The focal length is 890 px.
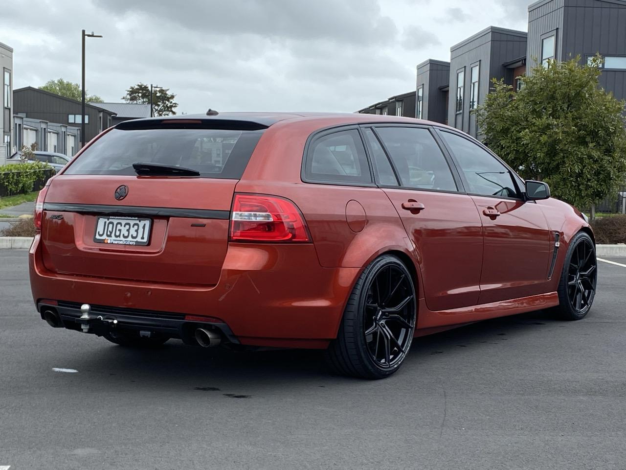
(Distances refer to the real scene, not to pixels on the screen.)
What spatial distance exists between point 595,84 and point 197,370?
15.1 m

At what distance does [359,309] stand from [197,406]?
1.05m

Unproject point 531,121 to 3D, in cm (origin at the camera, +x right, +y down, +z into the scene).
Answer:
(452, -234, 1830)

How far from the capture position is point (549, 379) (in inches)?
211

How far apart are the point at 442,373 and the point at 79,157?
8.52 ft

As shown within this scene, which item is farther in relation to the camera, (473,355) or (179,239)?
(473,355)

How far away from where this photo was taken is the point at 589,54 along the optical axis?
2967 cm

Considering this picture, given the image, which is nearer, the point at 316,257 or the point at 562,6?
the point at 316,257

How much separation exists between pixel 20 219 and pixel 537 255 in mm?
11779

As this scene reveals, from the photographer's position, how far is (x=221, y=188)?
4664 mm

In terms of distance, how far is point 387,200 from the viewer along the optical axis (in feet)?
17.5

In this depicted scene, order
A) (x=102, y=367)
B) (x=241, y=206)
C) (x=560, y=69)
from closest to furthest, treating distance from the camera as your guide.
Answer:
(x=241, y=206) < (x=102, y=367) < (x=560, y=69)

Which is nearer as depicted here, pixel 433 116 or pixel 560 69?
pixel 560 69

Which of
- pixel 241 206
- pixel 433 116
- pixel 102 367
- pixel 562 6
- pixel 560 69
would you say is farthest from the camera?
pixel 433 116

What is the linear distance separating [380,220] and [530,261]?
2.04 metres

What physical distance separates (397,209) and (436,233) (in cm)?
44

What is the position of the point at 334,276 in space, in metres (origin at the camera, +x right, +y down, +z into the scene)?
(0.12, 0.23, 4.86)

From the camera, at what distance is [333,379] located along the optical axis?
17.2ft

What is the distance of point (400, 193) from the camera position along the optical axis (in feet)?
18.1

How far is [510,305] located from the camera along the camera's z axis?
6.64 metres

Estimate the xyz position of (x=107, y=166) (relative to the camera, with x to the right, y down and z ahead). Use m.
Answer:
(-1.20, -0.40, 5.16)

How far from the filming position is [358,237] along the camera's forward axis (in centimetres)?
501

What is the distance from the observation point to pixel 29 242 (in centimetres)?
1409
